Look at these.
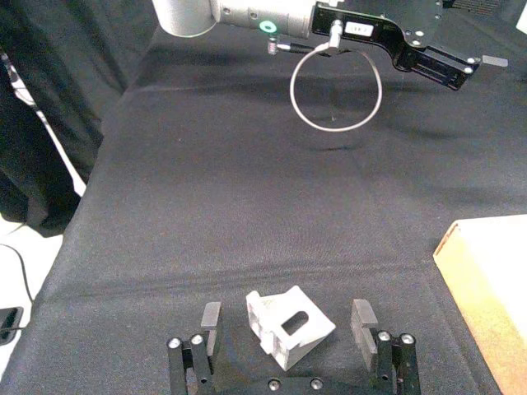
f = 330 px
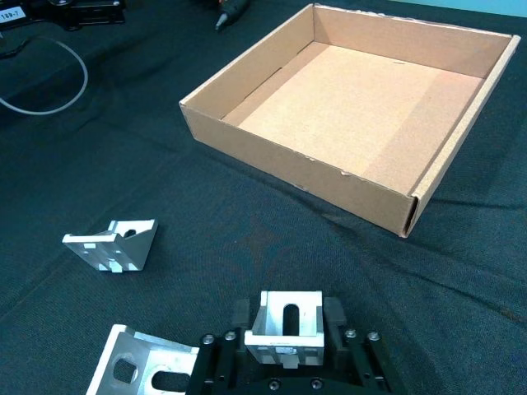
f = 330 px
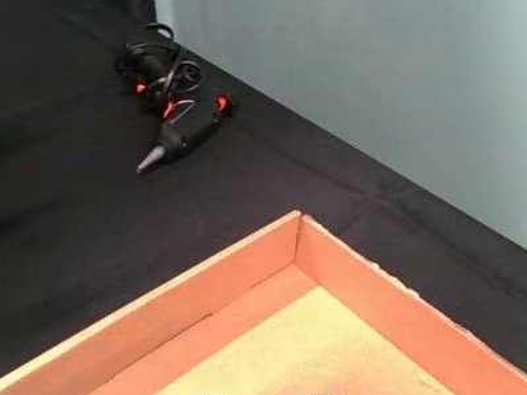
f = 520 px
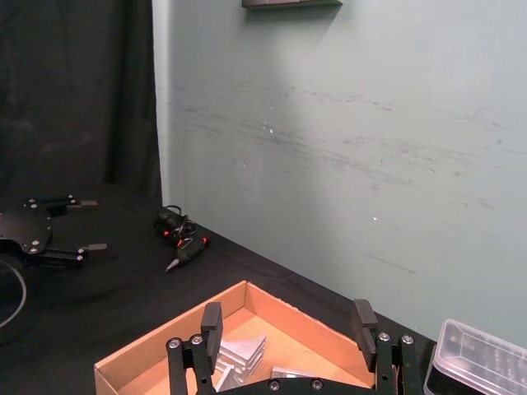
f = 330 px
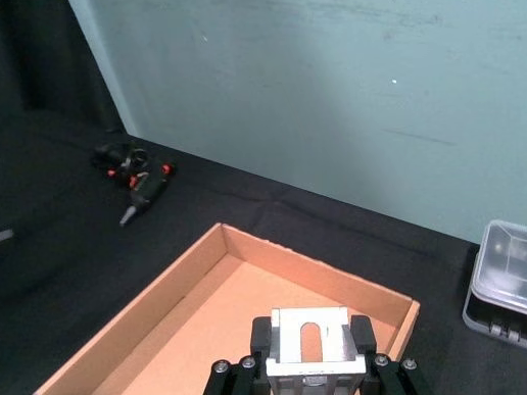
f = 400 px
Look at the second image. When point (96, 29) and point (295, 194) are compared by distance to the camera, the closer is point (295, 194).
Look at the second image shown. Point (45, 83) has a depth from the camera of 40.3 cm.
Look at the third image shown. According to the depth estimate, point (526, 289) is 32.7 cm from the camera.
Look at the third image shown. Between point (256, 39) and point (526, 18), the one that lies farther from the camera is point (256, 39).
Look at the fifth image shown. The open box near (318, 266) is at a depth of 34.9 cm.
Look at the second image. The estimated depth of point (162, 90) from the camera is 36.0 cm.
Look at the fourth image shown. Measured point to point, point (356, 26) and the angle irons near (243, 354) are 65.1 cm apart.
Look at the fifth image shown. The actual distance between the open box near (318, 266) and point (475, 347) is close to 14.0 cm.
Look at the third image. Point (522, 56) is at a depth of 57.7 cm.
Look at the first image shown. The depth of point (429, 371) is 18.3 cm.
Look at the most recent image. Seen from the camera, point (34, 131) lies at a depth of 68.5 cm.
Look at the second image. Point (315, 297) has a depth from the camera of 15.3 cm.
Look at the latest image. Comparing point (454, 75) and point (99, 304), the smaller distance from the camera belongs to point (99, 304).
